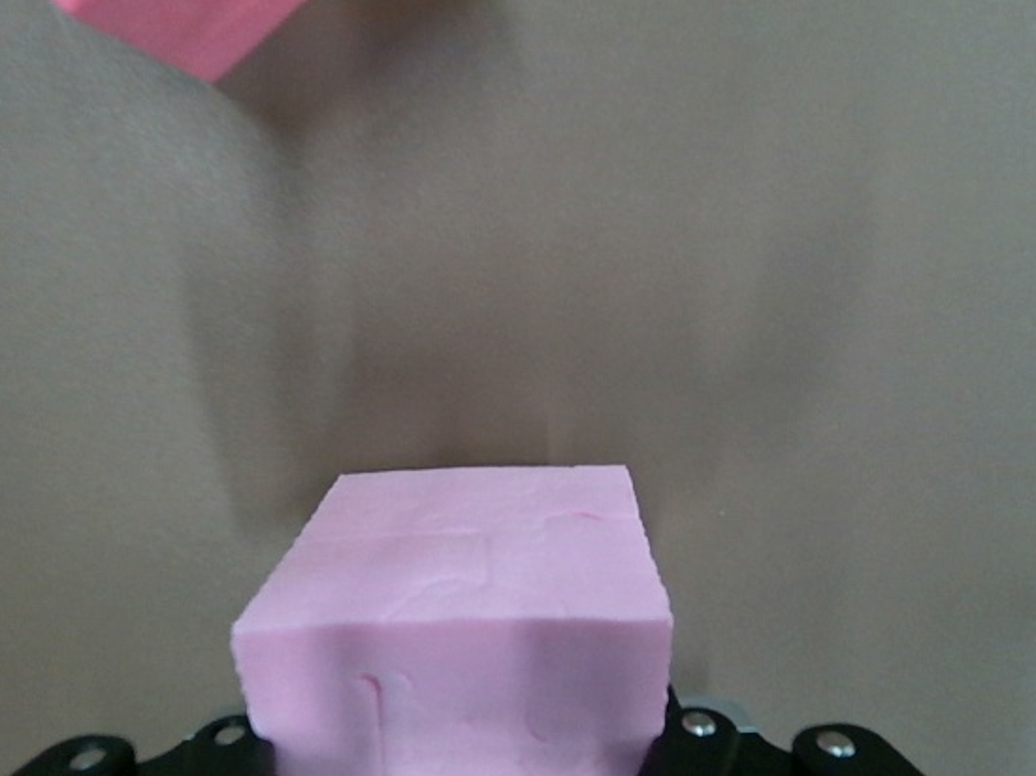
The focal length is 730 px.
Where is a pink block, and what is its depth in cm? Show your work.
Pixel: (451, 650)
Opposite edges: (234, 652), (669, 652)
Apparent span = 669 - 234 = 435 px
Real span ≈ 6.0 cm
Distance from the camera = focal length · real span / apparent span = 730 · 6.0 / 435 = 10.1 cm
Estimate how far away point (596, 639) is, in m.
0.100
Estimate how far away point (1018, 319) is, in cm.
17.0
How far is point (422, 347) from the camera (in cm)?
15.5
